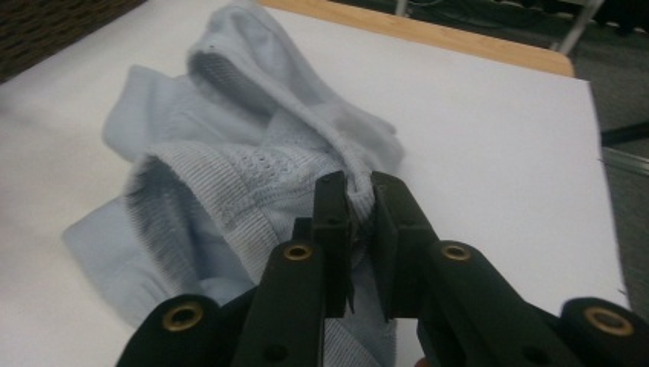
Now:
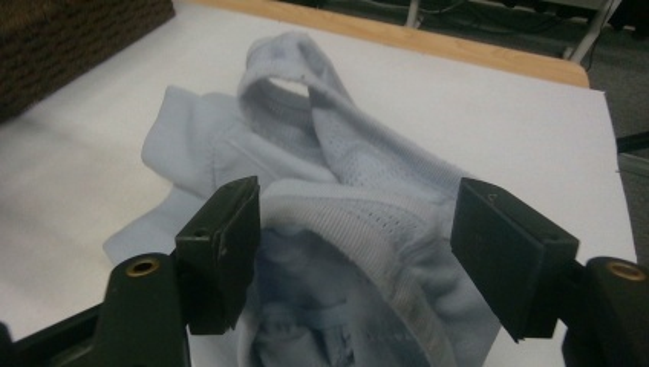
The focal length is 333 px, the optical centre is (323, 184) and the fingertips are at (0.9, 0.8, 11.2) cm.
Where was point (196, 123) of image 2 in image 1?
[157, 98]
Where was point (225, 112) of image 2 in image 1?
[185, 86]
